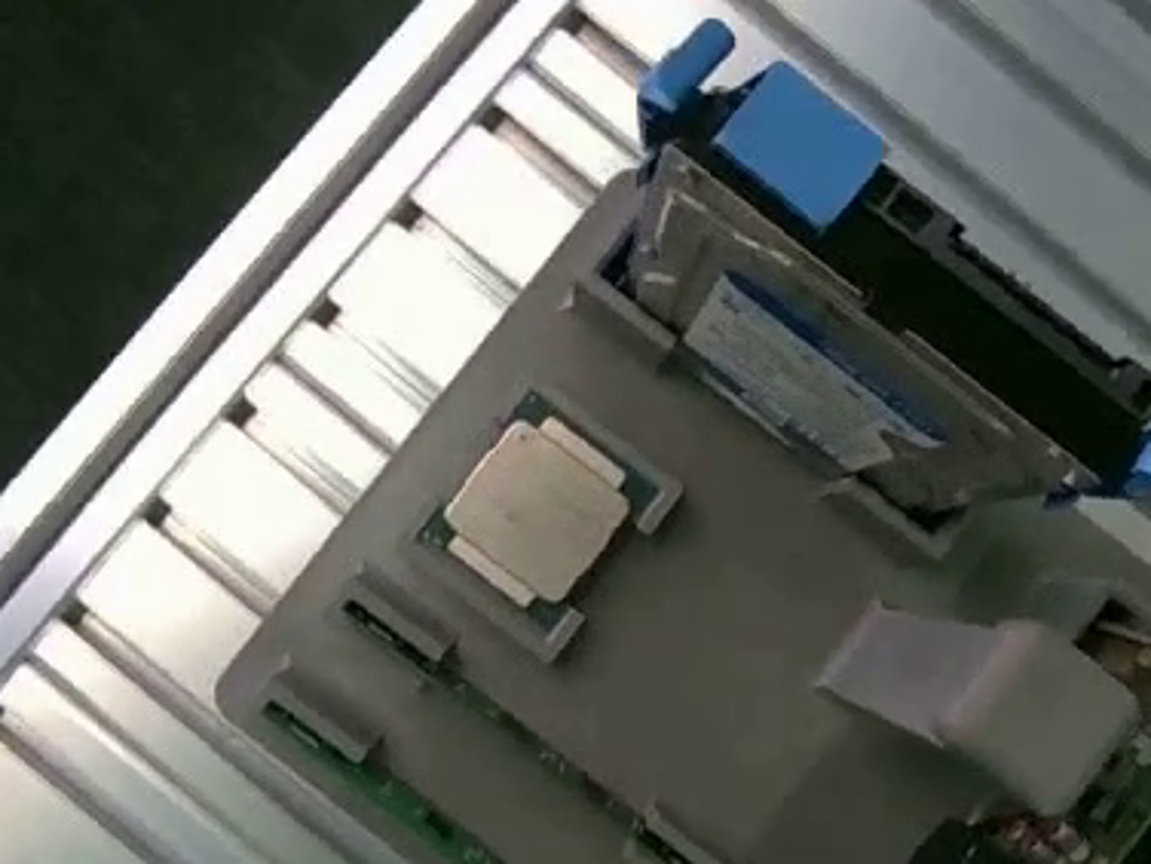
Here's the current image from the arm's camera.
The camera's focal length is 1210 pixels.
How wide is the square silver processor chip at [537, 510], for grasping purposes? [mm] About 43 mm, judging by the image.
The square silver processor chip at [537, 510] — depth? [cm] Roughly 34.9 cm.
